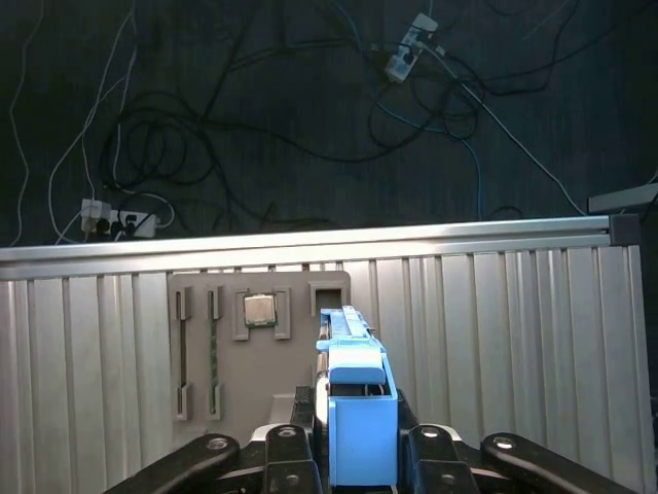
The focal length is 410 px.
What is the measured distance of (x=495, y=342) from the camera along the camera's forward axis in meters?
0.491

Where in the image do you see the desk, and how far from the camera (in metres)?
(515, 340), 0.492 metres

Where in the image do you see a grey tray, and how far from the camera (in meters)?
[206,351], 0.465 meters

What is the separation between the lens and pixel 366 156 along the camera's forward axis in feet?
4.378

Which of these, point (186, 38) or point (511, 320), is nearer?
point (511, 320)

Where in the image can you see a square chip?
[258,309]

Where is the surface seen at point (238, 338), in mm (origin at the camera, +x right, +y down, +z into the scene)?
(-103, 97, 460)

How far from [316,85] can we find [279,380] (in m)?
1.101

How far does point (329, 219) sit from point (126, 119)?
2.381 ft

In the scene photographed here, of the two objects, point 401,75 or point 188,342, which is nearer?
point 188,342

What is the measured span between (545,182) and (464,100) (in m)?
0.391

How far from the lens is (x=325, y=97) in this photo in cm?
132.8

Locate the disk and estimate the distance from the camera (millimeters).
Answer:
(356,396), 125 millimeters

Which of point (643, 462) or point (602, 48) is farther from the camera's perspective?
point (602, 48)

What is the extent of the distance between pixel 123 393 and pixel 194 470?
44.6cm

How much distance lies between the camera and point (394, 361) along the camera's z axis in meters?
0.485

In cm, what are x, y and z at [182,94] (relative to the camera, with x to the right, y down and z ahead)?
(-47.3, -50.9, 130.5)

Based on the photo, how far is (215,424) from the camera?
0.466 meters

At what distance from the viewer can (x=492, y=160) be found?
1360 millimetres

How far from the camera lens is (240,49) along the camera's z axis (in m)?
1.314

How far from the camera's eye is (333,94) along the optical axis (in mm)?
1330
